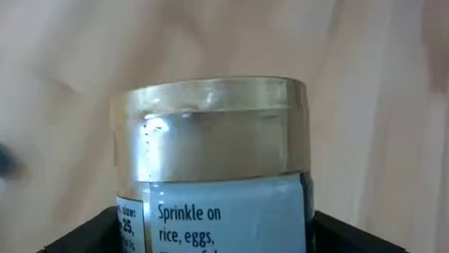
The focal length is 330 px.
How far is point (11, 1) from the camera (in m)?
0.305
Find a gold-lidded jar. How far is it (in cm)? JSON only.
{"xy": [212, 133], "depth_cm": 7.6}
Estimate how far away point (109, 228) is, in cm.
9.0
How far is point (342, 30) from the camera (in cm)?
25.5
